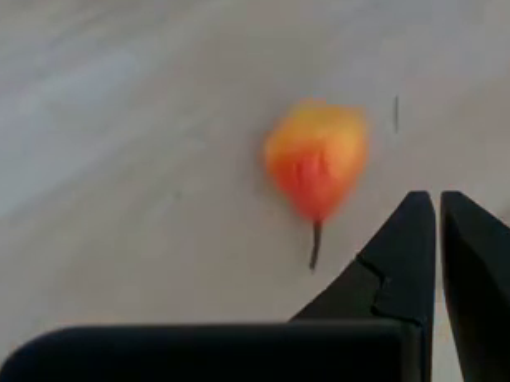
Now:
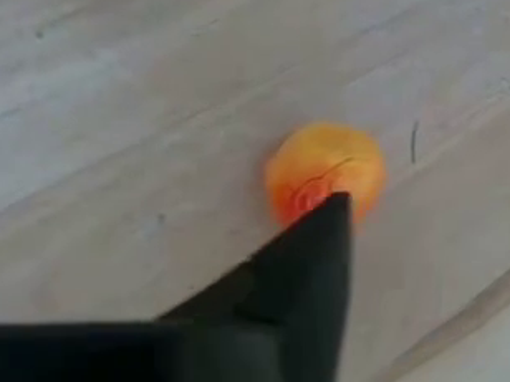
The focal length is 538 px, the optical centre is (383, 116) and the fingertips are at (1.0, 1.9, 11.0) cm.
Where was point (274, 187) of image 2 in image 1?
[273, 161]
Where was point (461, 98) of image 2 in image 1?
[437, 74]
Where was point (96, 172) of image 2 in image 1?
[118, 159]
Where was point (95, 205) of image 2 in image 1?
[118, 187]
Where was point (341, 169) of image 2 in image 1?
[331, 141]
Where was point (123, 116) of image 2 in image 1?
[137, 108]
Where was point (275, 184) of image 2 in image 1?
[274, 158]
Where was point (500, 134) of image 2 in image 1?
[475, 103]
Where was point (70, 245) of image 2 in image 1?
[100, 222]
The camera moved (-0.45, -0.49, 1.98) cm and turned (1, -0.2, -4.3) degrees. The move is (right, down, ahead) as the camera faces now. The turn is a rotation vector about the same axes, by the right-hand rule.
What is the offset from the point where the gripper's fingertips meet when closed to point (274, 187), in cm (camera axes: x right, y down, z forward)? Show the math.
Match in image 1: (273, 161)
Lens distortion: small
Without the rotation = (273, 161) rotated by (-1, 0.2, 4.3) degrees = (271, 162)
Shift in y = 162 - 187 = -25 px
Pixels from centre = 162 - 116 = 46 px
Depth = (focal length * move down - pixels from centre * move ahead) / shift = (538 * (-0.49) - 46 * 1.98) / (-25) = (-263.62 - 91.08) / (-25) = -354.7 / (-25) = 14.2 cm
Right of the camera = (x - centre x) * depth / focal length = (274 - 383) * 14.2 / 538 = -2.9 cm
Down from the camera = (y - centre y) * depth / focal length = (187 - 116) * 14.2 / 538 = 1.9 cm
From the fingertips = (right, down, depth) - fingertips = (-2.9, 1.9, 14.2) - (1.0, 1.9, 11.0) = (-3.9, 0.0, 3.2) cm
Between the fingers? no
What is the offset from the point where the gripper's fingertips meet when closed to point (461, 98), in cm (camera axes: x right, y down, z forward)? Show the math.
Match in image 1: (437, 74)
Lens distortion: small
Without the rotation = (437, 74) rotated by (-1, 0.2, 4.3) degrees = (441, 88)
Shift in x = 441 - 461 = -20 px
Pixels from centre = 441 - 383 = 58 px
Depth = (focal length * move right - pixels from centre * move ahead) / shift = (538 * (-0.45) - 58 * 1.98) / (-20) = (-242.1 - 114.84) / (-20) = -356.94 / (-20) = 17.8 cm
Right of the camera = (x - centre x) * depth / focal length = (461 - 383) * 17.8 / 538 = 2.6 cm
Down from the camera = (y - centre y) * depth / focal length = (98 - 116) * 17.8 / 538 = -0.6 cm
From the fingertips = (right, down, depth) - fingertips = (2.6, -0.6, 17.8) - (1.0, 1.9, 11.0) = (1.6, -2.5, 6.8) cm
Between the fingers? no
